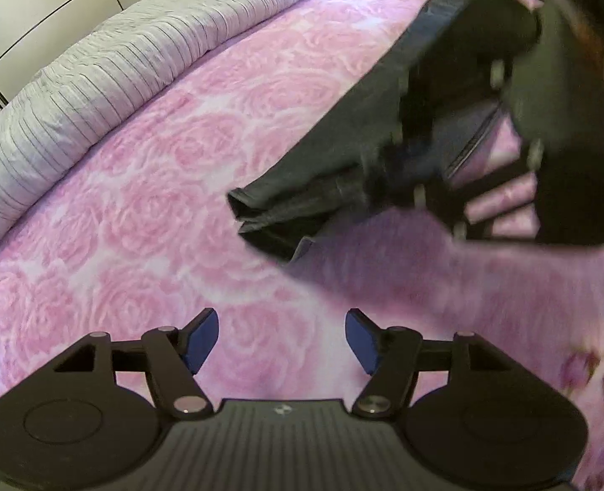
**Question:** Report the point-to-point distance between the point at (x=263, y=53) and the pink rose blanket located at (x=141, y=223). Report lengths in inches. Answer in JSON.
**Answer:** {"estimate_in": 14.3}

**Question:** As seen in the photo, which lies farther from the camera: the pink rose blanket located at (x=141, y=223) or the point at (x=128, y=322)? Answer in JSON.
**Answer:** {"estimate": "pink rose blanket located at (x=141, y=223)"}

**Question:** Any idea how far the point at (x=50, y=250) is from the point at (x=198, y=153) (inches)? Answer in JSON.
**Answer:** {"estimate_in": 10.3}

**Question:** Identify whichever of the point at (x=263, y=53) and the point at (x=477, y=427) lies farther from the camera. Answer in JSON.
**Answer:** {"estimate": "point at (x=263, y=53)"}

